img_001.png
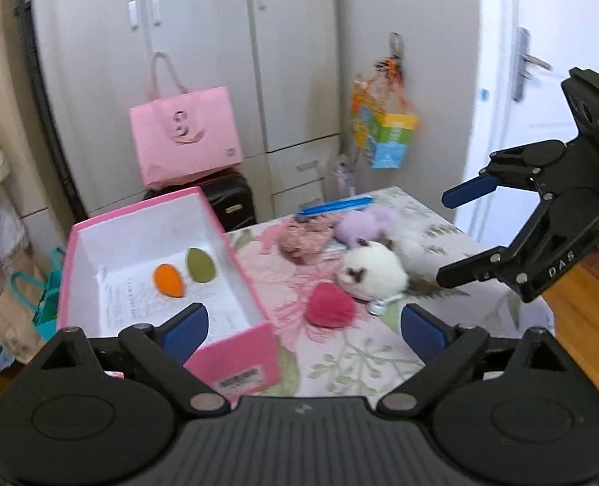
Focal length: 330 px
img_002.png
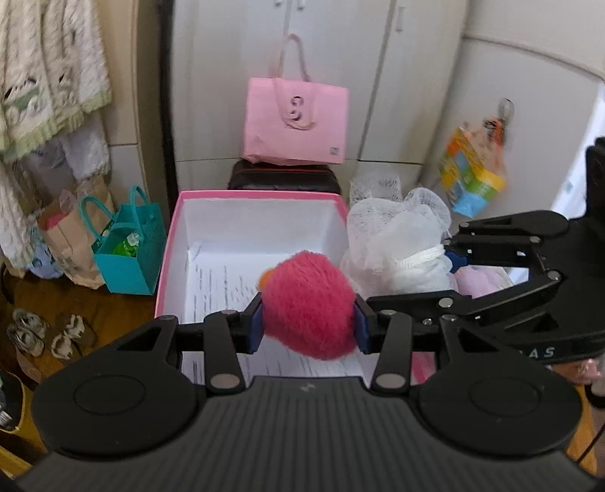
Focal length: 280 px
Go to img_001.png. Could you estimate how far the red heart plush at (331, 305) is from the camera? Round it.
37 cm
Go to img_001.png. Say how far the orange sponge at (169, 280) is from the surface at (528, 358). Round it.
43 cm
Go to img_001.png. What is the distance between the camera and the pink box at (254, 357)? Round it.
28 cm
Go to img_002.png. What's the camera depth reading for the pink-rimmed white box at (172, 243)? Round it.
26 cm
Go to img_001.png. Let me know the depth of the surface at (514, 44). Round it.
61 cm
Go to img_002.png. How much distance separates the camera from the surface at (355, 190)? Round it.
120 cm
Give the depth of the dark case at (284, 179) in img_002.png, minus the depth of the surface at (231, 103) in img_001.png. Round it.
-18 cm
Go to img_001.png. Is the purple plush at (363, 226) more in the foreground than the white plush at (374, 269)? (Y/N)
N
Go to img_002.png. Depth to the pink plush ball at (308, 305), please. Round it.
13 cm
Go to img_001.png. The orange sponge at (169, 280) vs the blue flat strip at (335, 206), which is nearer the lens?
the orange sponge
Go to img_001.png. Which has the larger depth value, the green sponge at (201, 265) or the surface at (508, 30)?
the surface at (508, 30)
